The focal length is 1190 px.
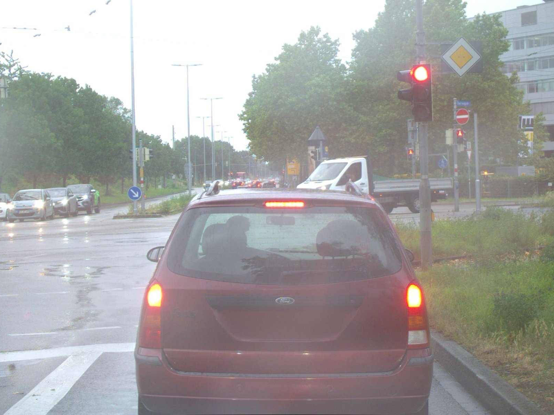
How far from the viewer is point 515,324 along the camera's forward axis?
9.59 m

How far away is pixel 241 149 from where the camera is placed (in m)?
6.09

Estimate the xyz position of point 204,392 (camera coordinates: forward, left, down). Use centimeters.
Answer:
(602, 37, 93)

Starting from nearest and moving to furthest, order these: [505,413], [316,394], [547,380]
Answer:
[316,394] → [505,413] → [547,380]

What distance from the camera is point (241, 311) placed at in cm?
610

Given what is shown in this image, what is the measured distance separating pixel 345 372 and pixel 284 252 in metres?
0.69

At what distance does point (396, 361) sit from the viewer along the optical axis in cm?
614

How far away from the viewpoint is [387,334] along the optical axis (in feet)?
20.0

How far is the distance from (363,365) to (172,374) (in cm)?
99

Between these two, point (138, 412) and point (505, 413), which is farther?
point (505, 413)

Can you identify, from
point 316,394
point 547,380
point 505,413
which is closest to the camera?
point 316,394

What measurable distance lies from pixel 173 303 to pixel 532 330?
393 centimetres

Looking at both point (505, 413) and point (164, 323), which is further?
point (505, 413)

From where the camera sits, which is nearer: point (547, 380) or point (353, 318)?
point (353, 318)

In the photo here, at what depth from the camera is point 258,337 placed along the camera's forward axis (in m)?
6.15

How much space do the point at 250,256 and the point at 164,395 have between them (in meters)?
0.83

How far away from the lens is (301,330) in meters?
6.10

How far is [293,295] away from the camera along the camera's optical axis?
240 inches

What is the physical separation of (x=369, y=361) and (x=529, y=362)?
10.7ft

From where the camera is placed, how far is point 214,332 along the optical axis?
6.12 metres

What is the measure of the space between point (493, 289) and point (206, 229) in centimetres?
723

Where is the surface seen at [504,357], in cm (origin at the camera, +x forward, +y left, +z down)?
(920, -176, 116)

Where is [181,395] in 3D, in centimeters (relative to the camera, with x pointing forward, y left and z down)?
(603, 48, 95)
